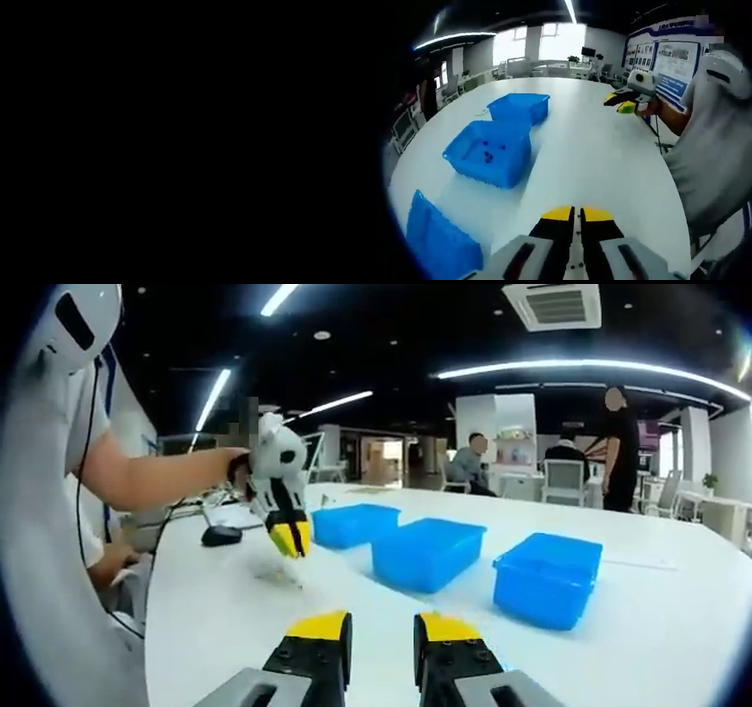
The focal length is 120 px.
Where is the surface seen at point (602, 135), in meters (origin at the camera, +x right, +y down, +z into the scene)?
(0.074, -0.042, 0.308)

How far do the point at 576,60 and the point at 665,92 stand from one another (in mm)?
2318

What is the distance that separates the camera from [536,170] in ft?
0.68

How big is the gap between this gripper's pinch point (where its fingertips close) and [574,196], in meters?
0.06

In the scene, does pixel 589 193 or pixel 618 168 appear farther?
pixel 618 168

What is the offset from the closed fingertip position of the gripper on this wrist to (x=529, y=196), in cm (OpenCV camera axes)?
(-6.5, 1.9, 4.5)

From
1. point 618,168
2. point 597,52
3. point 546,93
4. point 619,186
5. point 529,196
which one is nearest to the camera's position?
point 529,196

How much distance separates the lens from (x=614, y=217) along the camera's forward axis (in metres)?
0.16

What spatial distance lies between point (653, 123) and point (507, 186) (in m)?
2.25

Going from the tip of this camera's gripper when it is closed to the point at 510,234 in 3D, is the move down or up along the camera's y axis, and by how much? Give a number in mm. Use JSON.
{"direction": "down", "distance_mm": 63}

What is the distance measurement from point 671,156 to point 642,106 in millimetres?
222

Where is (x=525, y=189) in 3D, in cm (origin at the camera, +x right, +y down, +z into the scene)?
(-7.8, 6.0, 17.8)

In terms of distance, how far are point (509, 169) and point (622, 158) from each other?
218 millimetres

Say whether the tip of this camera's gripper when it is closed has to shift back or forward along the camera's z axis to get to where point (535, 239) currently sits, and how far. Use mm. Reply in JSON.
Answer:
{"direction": "back", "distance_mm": 66}

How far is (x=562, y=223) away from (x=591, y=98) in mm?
532

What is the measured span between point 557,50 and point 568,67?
2.75 metres

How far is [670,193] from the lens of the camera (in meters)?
0.19

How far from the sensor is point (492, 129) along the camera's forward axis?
0.22m

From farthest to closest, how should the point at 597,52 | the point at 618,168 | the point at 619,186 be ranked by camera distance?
1. the point at 597,52
2. the point at 618,168
3. the point at 619,186

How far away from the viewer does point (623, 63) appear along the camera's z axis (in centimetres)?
305.6

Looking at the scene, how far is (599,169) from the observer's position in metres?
0.22

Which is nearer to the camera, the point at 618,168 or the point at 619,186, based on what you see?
the point at 619,186

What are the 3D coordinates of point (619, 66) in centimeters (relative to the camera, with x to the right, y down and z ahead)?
(153.8, -290.3, 324.7)

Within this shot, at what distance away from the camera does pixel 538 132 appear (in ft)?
0.95

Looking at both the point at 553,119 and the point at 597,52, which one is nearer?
the point at 553,119

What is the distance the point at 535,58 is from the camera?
340.5 centimetres

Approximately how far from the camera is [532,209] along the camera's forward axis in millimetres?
156
